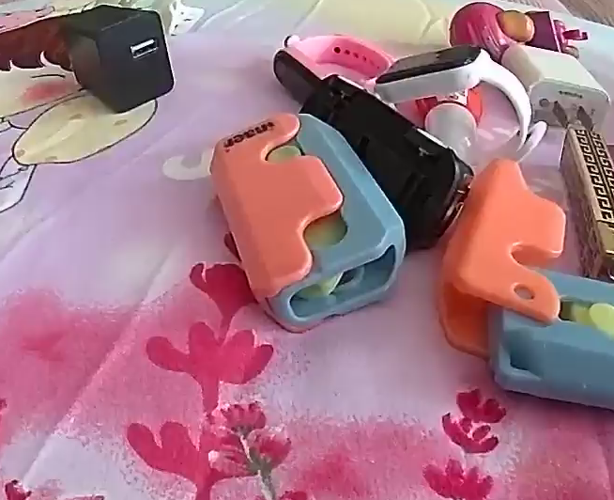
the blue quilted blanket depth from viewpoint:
no blue quilted blanket in this image
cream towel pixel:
not in view
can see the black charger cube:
yep
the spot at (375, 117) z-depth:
18.0 centimetres
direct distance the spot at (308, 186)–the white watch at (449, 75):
6.8 centimetres
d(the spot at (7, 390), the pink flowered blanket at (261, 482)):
6.9 centimetres
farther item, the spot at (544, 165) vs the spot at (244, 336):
the spot at (544, 165)
